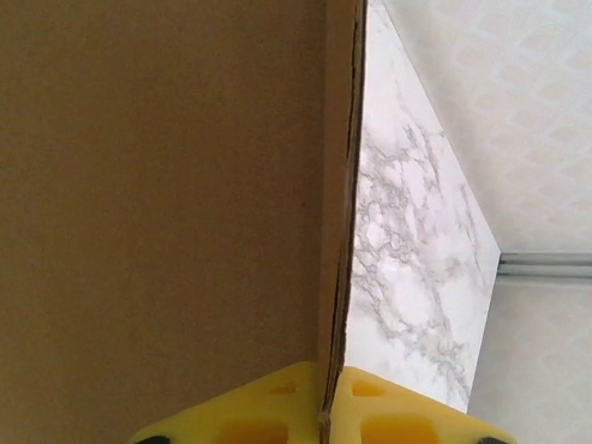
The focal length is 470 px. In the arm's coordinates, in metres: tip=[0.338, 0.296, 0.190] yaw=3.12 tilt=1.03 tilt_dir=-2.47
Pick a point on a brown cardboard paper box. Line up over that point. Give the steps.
Brown cardboard paper box: pixel (148, 131)
Going straight down, the gripper lands at: (203, 366)
Gap right in the picture: about -0.011 m
Gap up in the picture: about 0.061 m
Picture right, in the arm's axes = (cos(yaw), sin(yaw)) = (cos(3.12), sin(3.12)) = (-1.000, 0.022)
Picture up, in the arm's axes = (-sin(yaw), cos(yaw)) = (-0.022, -1.000)
Move = gap right * picture right + gap up * picture up = -0.011 * (-1.000, 0.022) + 0.061 * (-0.022, -1.000) = (0.010, -0.061) m
New position = tip + move = (0.338, 0.296) + (0.010, -0.061) = (0.348, 0.235) m
Distance to move = sqrt(0.010^2 + (-0.061)^2) = 0.062 m
Lined up before moving (within 0.02 m)? 0.062 >= 0.02, so no
